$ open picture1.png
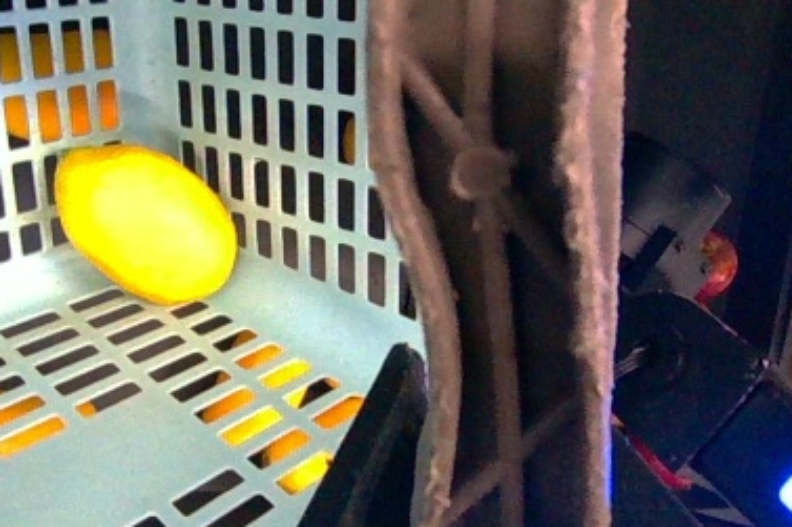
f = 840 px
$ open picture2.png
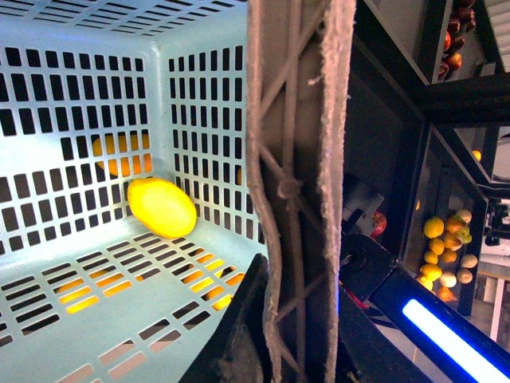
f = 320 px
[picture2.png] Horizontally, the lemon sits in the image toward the left.
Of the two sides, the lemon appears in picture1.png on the left.
